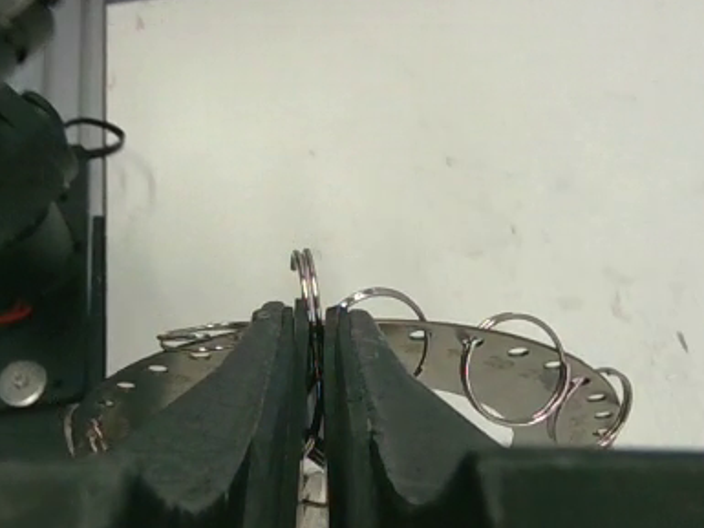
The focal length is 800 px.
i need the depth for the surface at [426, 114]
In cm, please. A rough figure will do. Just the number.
59

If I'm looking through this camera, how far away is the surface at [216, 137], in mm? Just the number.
581

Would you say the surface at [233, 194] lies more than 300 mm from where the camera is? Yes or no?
Yes.

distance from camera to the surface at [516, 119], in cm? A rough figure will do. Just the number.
59

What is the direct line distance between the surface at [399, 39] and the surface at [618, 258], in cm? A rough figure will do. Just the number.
25

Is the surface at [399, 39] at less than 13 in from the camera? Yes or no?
No.

